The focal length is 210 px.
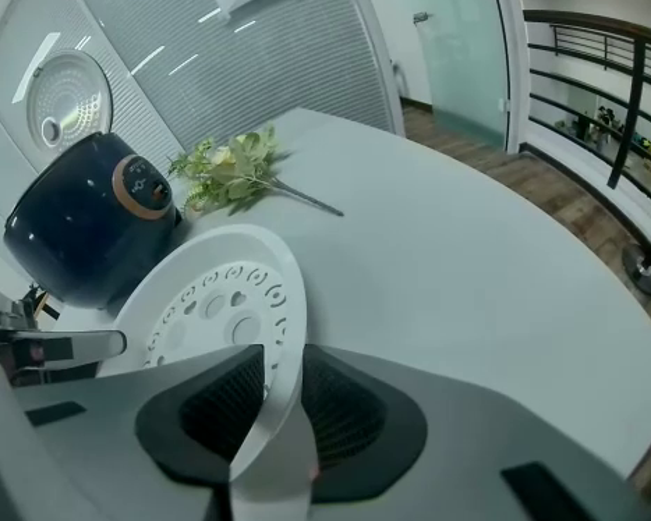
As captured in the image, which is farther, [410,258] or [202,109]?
[202,109]

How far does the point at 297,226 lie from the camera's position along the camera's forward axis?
0.749ft

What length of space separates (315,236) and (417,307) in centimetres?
11.4

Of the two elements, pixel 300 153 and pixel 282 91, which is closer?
pixel 300 153

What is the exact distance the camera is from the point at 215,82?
68.3 cm

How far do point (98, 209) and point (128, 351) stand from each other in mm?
180

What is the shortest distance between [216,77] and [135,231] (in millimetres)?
942

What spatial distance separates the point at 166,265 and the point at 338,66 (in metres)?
1.110

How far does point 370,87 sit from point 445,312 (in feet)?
3.818

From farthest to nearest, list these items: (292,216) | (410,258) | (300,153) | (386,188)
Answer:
(300,153)
(292,216)
(386,188)
(410,258)

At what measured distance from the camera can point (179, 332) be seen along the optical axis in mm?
163

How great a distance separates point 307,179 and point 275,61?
2.902ft

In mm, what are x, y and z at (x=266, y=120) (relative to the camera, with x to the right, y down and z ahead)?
(-265, -694, 882)

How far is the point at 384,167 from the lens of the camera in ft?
0.802

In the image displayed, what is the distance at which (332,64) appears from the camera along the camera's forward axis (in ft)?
2.489

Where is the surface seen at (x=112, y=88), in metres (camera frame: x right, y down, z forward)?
(-0.992, -0.842, 0.492)

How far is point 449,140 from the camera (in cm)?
156.7

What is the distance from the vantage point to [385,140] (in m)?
0.288

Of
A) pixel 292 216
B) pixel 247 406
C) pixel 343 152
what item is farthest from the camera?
pixel 343 152

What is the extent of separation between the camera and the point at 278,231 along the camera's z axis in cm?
23.4

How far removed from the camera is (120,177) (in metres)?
0.182

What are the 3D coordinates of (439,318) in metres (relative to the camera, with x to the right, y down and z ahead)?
(0.073, 0.037, 0.129)
